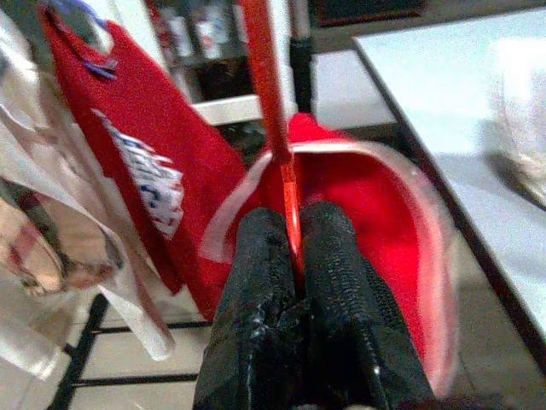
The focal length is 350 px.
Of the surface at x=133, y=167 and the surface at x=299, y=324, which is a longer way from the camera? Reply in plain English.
For the surface at x=133, y=167 versus the surface at x=299, y=324, the deeper object is the surface at x=133, y=167.
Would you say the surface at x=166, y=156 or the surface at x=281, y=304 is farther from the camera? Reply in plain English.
Comparing how far the surface at x=166, y=156 and the surface at x=281, y=304 are from the camera, the farther is the surface at x=166, y=156.
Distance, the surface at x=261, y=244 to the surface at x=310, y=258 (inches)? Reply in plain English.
Measured point to point, the surface at x=261, y=244 and the surface at x=310, y=258 are 0.4 inches apart.
